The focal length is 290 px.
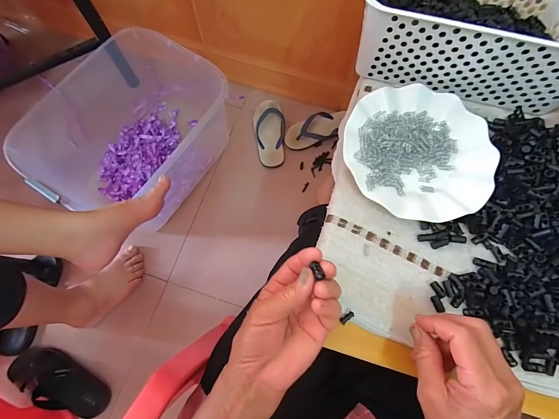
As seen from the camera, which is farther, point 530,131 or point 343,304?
point 530,131

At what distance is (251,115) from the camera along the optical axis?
3.161 feet

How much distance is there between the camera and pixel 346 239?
34.6cm

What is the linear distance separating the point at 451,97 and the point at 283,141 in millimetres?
585

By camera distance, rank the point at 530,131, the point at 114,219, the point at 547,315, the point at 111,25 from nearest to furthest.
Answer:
the point at 547,315, the point at 530,131, the point at 114,219, the point at 111,25

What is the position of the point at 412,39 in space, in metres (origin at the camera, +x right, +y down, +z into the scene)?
(0.155, -0.198, 0.342)

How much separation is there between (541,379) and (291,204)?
698mm

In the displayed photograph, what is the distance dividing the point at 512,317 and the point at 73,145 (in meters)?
1.075

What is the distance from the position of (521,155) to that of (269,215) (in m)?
0.676

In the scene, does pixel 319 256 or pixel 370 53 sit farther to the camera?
pixel 370 53

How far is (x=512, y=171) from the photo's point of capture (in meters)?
0.349

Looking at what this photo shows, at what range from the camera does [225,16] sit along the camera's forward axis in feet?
2.573

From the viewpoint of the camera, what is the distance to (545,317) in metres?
0.301

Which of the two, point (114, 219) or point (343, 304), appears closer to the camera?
point (343, 304)

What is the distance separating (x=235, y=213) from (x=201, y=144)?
0.232 meters

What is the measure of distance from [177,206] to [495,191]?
0.749 meters

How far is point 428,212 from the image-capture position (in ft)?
1.138

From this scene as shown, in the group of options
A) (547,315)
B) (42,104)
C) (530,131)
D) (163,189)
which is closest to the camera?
(547,315)

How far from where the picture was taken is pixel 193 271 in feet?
2.870

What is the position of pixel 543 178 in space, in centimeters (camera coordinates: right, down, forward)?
(31.0, -3.6, 34.5)

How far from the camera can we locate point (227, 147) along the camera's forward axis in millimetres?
926

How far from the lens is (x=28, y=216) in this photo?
0.456 meters

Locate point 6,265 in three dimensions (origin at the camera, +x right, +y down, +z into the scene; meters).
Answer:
(-0.508, 0.104, 0.548)
